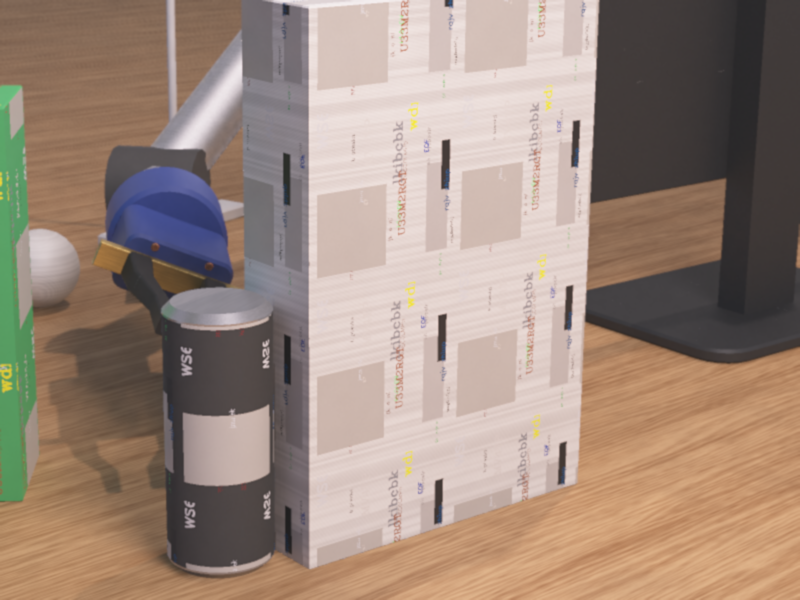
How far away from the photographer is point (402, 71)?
2.744ft

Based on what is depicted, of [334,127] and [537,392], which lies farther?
[537,392]

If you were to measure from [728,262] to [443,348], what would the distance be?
1.430 ft

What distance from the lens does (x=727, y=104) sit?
4.083 ft

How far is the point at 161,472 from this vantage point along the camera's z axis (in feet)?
3.25

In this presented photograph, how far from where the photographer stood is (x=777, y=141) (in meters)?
1.25

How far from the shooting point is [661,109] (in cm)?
120.3

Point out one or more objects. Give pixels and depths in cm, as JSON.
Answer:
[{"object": "ball", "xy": [52, 267], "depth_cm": 126.8}]

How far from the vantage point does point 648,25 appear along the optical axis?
46.30 inches

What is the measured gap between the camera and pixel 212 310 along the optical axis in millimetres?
829

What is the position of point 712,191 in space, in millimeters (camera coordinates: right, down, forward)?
(299, -104, 1697)

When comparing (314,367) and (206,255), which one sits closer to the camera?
(314,367)

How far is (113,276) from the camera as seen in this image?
1040mm

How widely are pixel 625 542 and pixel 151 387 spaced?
1.176ft

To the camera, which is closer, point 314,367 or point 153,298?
point 314,367

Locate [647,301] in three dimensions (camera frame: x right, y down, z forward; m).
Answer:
(0.181, 0.001, 1.297)

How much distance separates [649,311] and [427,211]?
44.2cm

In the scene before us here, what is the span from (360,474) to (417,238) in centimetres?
12.0
